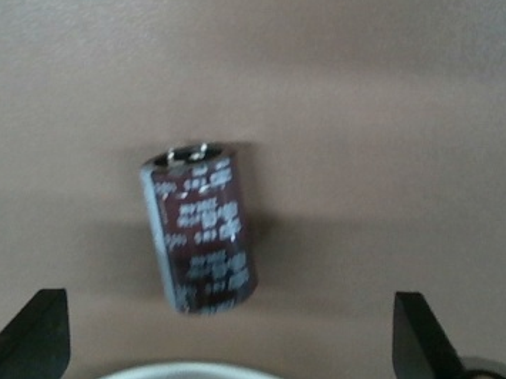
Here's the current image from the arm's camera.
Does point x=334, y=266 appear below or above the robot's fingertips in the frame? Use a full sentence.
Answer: In the frame, point x=334, y=266 is above the robot's fingertips.
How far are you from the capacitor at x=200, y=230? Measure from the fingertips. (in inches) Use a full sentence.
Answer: The capacitor at x=200, y=230 sits 1.2in from the gripper's fingertips.
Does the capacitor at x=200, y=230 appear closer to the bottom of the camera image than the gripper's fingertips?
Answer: No.
